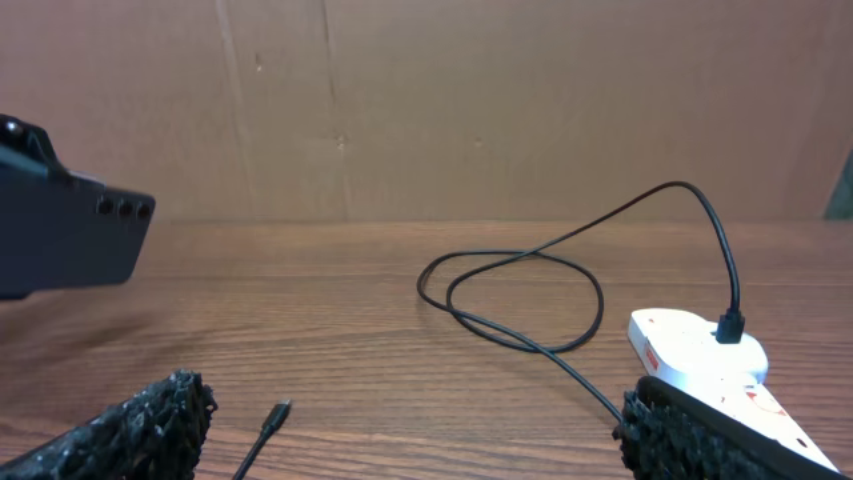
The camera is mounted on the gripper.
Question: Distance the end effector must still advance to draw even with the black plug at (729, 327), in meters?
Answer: about 0.164 m

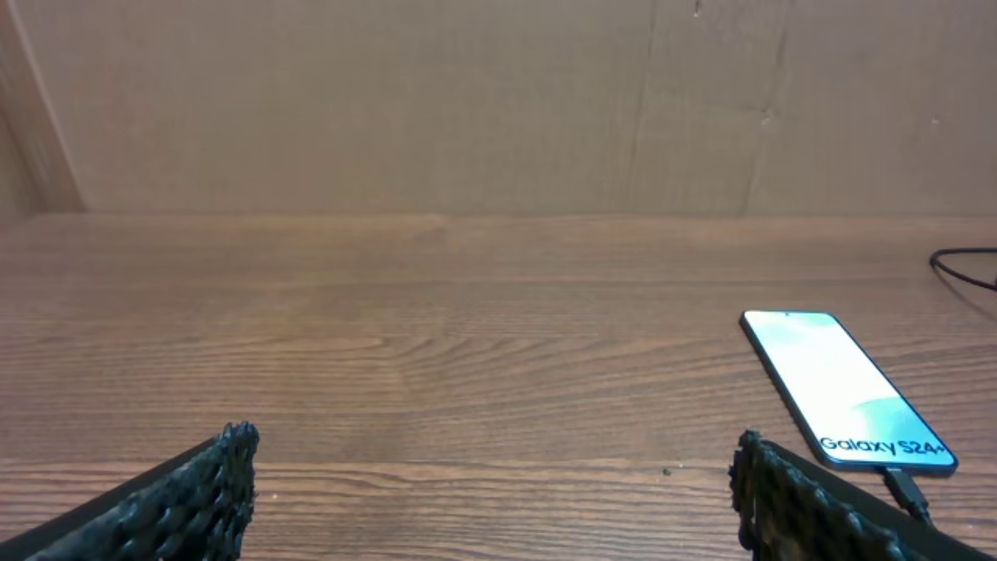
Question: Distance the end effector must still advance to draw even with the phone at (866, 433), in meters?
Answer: about 0.164 m

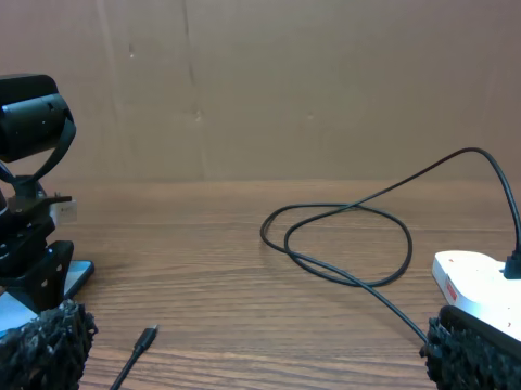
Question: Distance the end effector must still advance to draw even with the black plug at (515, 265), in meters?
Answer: about 0.167 m

